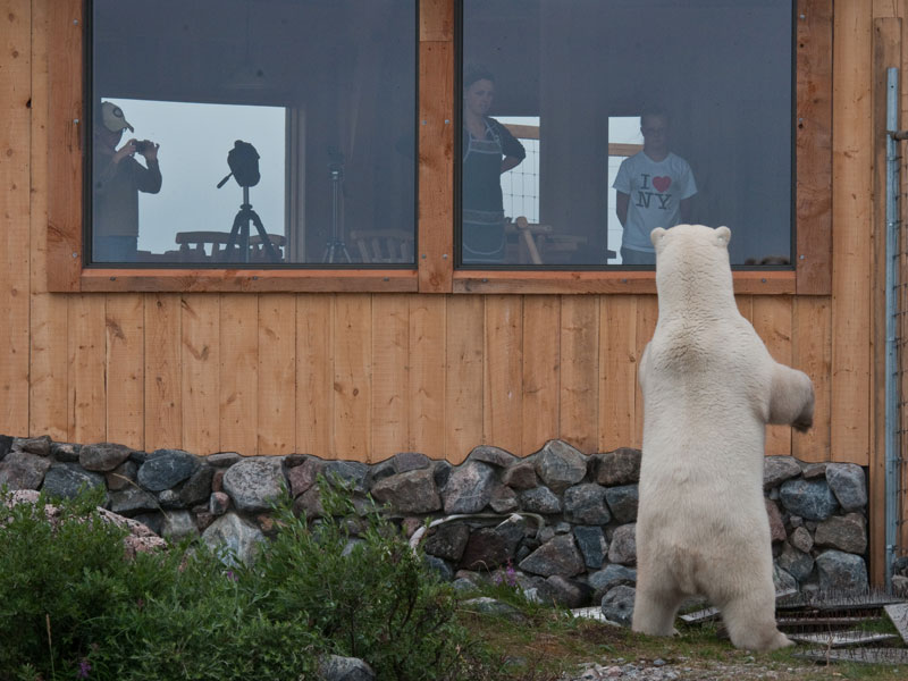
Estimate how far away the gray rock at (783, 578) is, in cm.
1411.7
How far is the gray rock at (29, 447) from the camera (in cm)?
1444.5
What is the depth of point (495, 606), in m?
12.74
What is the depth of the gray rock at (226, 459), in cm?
1452.3
